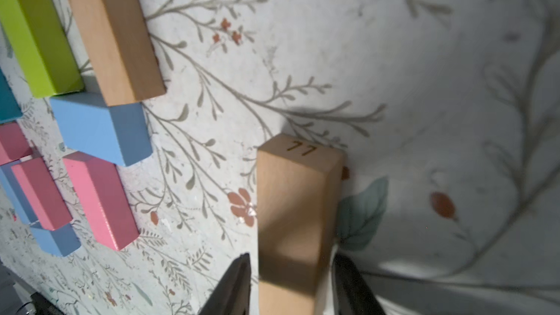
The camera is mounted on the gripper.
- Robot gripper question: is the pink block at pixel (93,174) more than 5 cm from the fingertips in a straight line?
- Yep
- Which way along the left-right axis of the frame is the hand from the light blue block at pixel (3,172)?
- Right
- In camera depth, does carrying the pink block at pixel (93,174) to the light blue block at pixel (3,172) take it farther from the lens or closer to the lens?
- Farther
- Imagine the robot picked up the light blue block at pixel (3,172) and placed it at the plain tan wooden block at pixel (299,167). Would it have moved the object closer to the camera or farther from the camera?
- Closer
